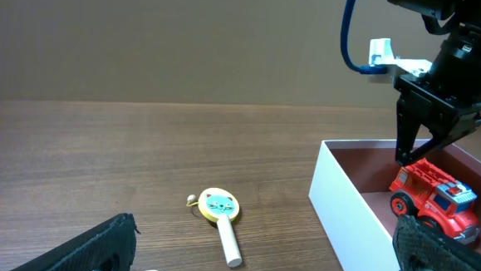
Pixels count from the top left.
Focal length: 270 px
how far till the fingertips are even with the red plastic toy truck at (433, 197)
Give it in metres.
About 0.175 m

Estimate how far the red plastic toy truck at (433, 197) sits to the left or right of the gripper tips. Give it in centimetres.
19.2 cm right

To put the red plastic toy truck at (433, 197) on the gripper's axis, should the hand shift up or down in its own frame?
Down

